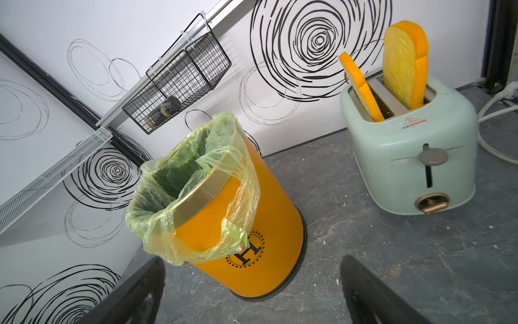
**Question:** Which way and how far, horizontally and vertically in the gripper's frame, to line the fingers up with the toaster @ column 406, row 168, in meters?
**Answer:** It's 0.206 m right and 0.030 m down in the gripper's frame.

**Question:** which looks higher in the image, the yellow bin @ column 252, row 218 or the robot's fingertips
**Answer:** The yellow bin @ column 252, row 218 is higher in the image.

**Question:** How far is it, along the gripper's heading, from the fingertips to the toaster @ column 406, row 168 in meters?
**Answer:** 0.154 m in the pointing direction.

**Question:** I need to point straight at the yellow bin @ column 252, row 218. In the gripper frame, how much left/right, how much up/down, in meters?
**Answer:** Shift 0.004 m left and 0.083 m down.

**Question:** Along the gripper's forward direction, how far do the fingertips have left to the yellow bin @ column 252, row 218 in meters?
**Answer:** Something like 0.121 m.

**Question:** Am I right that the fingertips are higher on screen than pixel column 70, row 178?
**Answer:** No.

